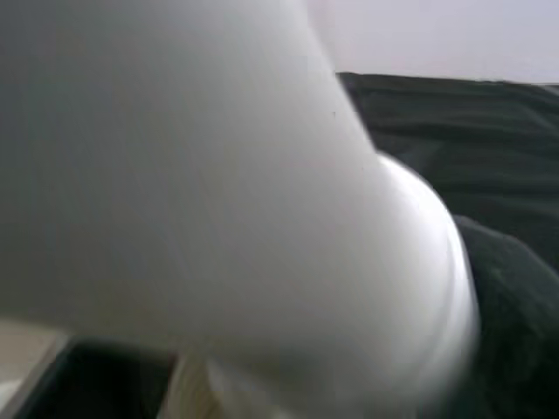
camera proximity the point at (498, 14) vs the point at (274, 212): the point at (274, 212)
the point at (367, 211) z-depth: 5cm
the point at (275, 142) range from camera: 4cm
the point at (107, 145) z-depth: 4cm
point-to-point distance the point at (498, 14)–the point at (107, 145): 55cm
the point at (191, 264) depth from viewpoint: 4cm
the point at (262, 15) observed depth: 6cm
